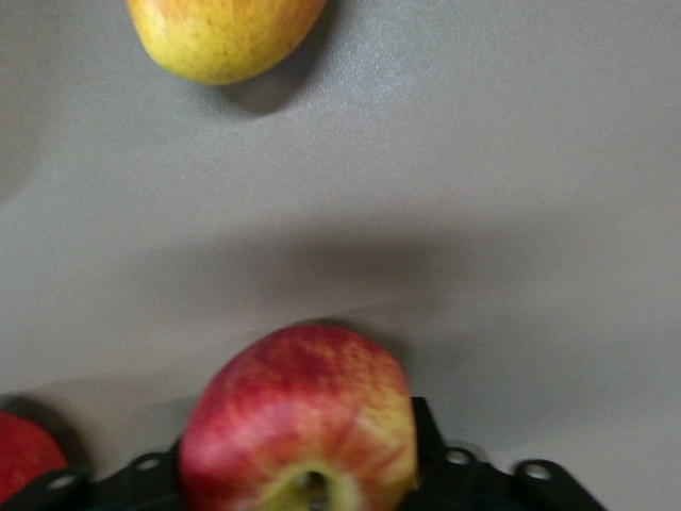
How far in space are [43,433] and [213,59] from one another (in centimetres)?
15.1

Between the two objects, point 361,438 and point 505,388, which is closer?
point 361,438

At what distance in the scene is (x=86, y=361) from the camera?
15.9cm

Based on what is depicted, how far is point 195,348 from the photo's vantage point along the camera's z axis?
0.157 m

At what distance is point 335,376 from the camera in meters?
0.111

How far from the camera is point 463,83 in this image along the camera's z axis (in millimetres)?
132

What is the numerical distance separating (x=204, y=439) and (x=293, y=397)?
2.6 cm

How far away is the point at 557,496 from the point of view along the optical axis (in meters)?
0.094

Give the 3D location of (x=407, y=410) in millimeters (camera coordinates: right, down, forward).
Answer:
(18, 42, 114)

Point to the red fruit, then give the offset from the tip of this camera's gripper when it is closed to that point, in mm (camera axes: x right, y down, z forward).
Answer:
[23,452], offset (-102, 5, -21)

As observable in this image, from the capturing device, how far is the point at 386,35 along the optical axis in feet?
0.424

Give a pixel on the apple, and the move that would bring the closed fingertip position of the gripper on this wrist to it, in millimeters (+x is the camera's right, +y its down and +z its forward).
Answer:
(300, 423), offset (0, -22, -62)

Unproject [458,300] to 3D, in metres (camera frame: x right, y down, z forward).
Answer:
(0.041, 0.015, 0.149)

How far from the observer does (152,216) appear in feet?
0.477

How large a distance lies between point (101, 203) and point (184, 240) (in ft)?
0.104

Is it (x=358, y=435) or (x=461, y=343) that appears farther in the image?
(x=461, y=343)

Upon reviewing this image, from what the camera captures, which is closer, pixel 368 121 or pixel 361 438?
pixel 361 438

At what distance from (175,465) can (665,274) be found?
173 mm

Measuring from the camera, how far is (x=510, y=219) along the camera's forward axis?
0.142 m
